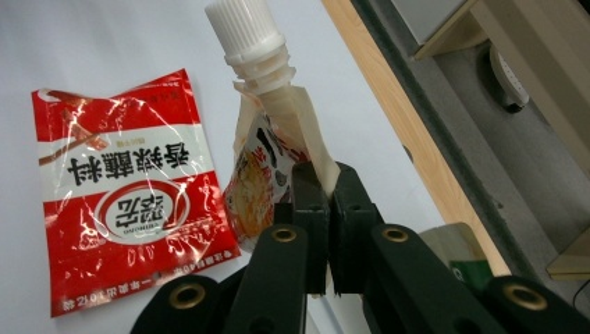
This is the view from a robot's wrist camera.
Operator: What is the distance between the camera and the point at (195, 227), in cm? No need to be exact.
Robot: Roughly 31 centimetres
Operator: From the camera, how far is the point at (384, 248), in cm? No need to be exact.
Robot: Roughly 7 centimetres
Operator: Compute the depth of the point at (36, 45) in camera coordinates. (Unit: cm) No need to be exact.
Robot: Roughly 32 centimetres
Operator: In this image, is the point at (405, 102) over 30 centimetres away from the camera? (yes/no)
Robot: Yes
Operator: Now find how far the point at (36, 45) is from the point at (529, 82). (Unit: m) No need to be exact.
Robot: Roughly 1.46 metres
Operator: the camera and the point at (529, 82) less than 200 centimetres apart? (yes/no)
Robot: Yes
